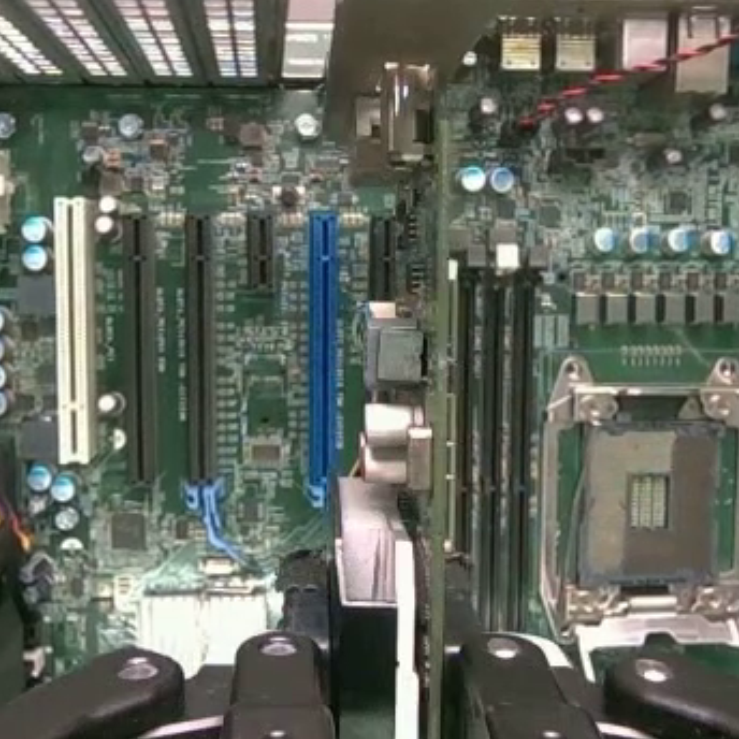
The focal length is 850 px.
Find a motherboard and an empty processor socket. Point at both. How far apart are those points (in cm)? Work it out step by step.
Motherboard: pixel (265, 351), depth ≈ 28.7 cm
Empty processor socket: pixel (649, 499), depth ≈ 29.9 cm
Offset in the image plane ≈ 14.5 cm
Depth offset = 29.9 - 28.7 = 1.2 cm
Straight-line distance = √(offset in the image plane² + depth offset²) = √(14.5² + 1.2²) = 14.5 cm
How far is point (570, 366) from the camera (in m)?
0.294
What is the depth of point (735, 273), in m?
0.295
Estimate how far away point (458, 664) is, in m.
0.110
